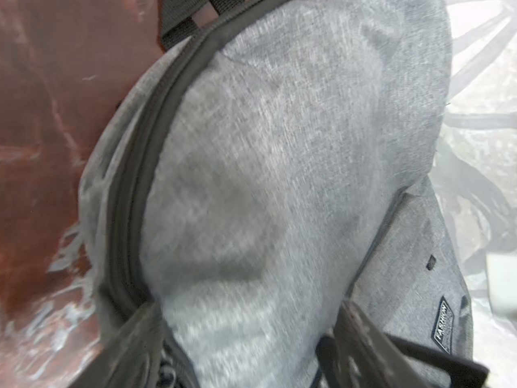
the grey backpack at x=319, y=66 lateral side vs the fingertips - right
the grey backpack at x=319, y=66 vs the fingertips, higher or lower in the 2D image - higher
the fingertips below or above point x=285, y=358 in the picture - above
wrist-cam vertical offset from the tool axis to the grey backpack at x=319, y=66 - up by 6.7 cm
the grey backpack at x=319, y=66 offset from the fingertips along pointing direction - 7.4 cm
